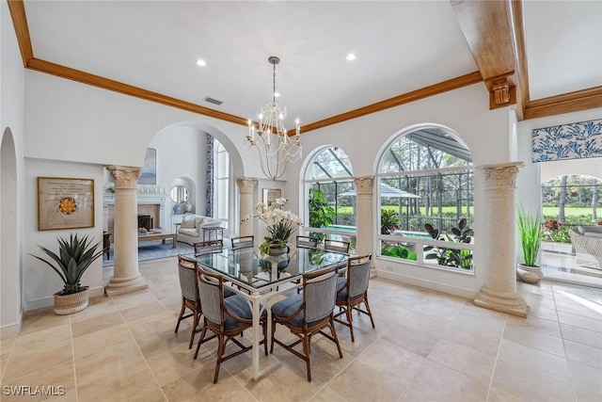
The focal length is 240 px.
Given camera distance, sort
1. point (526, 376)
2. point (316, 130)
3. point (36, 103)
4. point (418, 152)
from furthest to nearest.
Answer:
point (316, 130), point (418, 152), point (36, 103), point (526, 376)

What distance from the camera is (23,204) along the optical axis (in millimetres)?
3117

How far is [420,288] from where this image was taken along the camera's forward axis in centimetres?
401

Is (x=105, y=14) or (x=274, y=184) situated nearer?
(x=105, y=14)

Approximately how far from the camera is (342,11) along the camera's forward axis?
2.25 m

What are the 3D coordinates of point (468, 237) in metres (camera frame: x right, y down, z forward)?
(2.70, 0.59, 3.82)

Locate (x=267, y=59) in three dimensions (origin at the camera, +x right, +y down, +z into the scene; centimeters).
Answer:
(-42, -179, 302)

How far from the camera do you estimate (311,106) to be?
15.2 feet

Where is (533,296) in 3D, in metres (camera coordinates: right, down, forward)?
(3.64, 1.49, 3.72)

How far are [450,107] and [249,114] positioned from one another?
3.63 m

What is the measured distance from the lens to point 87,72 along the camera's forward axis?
3.39 meters

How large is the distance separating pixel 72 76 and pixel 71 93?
23 centimetres

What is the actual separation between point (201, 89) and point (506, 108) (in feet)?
14.8

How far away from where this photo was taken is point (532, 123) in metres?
4.43

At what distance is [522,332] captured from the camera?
2695 mm

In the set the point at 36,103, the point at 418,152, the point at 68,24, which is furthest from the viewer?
the point at 418,152

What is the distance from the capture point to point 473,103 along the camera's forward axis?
11.4ft

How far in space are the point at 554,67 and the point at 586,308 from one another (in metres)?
3.32

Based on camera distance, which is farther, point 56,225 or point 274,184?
point 274,184

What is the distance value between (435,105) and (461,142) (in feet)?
2.43

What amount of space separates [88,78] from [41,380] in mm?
3670

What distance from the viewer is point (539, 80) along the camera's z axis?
355 cm

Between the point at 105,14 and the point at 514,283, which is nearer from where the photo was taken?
the point at 105,14
